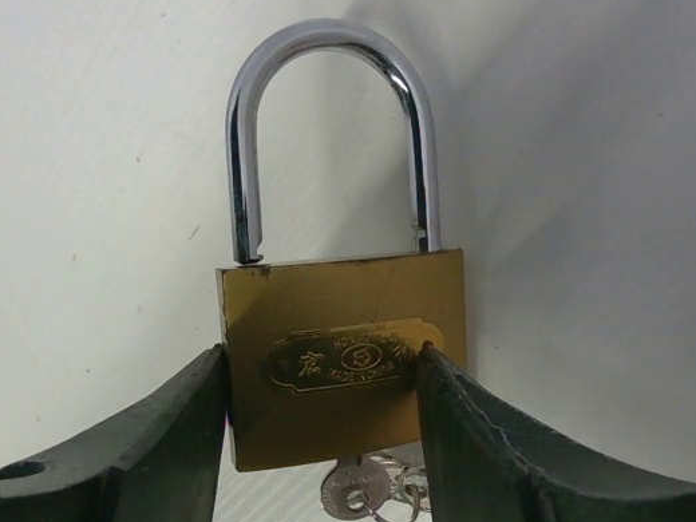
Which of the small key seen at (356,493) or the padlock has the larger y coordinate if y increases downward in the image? the small key
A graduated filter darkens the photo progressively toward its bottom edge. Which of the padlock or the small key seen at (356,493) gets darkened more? the small key
